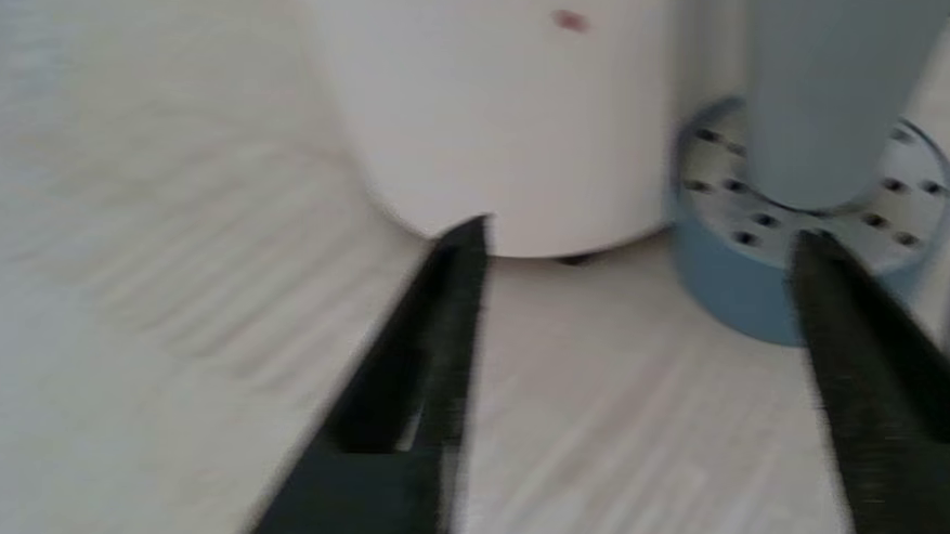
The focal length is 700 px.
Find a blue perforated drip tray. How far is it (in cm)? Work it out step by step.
Pixel: (733, 230)
Endpoints: (674, 210), (939, 244)
Span in pixels = sqrt((939 - 674)^2 + (244 - 210)^2) = 267 px
Real span ≈ 10.8 cm
Distance = focal length * real span / span in pixels = 700 * 10.8 / 267 = 28.3 cm
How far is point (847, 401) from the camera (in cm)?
10.6
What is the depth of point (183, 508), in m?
0.28
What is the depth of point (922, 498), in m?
0.08
